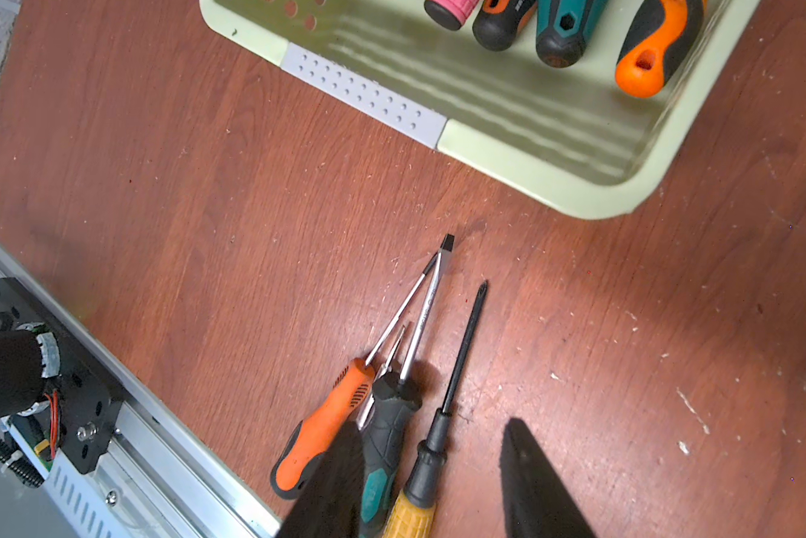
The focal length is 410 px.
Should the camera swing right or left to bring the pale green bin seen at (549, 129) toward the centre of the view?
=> Right.
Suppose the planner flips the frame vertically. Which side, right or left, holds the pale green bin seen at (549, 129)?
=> Right.
